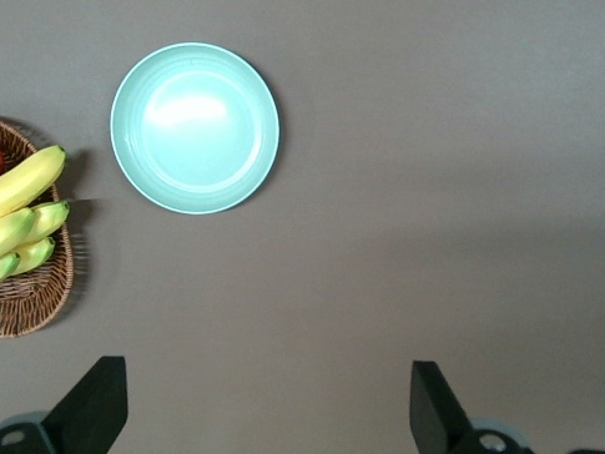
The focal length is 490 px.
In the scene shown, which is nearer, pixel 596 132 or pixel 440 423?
pixel 440 423

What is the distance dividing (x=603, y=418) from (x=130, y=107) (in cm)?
73.1

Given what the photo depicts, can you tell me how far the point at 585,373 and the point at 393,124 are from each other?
1.372 feet

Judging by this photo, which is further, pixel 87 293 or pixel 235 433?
pixel 235 433

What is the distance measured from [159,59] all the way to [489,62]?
387 millimetres

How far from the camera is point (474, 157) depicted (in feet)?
1.920

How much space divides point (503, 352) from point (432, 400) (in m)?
0.573

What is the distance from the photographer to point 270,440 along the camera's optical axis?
0.670 metres

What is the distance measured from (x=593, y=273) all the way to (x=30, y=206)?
0.700 m

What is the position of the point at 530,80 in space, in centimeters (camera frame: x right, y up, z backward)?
(27.1, 17.4, -56.5)

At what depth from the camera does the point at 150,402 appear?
2.165 feet

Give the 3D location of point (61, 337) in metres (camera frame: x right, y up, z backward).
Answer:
(-0.319, -0.146, -0.642)

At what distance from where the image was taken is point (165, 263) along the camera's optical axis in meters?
0.618

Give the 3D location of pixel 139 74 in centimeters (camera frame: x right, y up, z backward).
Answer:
(-18.9, 17.7, -54.9)

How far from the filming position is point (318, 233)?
607 millimetres

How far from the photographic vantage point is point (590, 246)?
1.995 ft

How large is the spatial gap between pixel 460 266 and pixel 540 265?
10.1 centimetres

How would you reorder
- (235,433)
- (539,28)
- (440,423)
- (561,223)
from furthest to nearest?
(235,433) > (561,223) > (539,28) > (440,423)

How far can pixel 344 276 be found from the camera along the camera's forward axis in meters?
0.618

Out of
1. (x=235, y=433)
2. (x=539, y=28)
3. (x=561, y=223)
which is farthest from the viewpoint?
(x=235, y=433)

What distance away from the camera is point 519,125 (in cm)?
57.7

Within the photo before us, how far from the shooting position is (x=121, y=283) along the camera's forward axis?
2.048 feet

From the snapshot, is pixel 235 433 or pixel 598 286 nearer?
pixel 598 286
